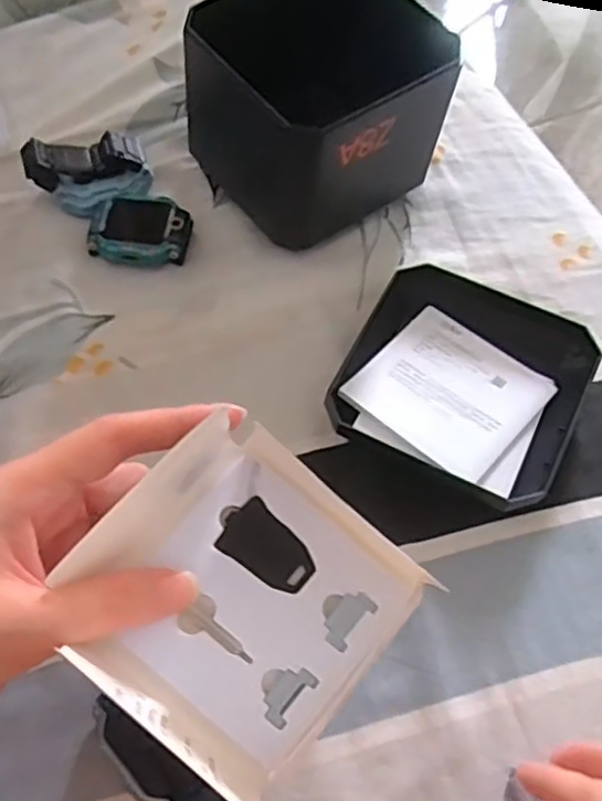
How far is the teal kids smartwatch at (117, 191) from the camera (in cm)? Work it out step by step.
Endpoints: (35, 138), (144, 268)
Real size ≈ 9.3 cm
Apparent size = √((144 − 35)² + (268 − 138)²) = 170 px
Focal length ≈ 720 px
Distance = focal length × real size ÷ apparent size = 720 × 9.3 ÷ 170 = 39.4 cm
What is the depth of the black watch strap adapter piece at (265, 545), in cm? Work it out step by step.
Endpoints: (224, 508), (303, 587)
Real size ≈ 3.8 cm
Apparent size = √((303 − 224)² + (587 − 508)²) = 112 px
Distance = focal length × real size ÷ apparent size = 720 × 3.8 ÷ 112 = 24.4 cm
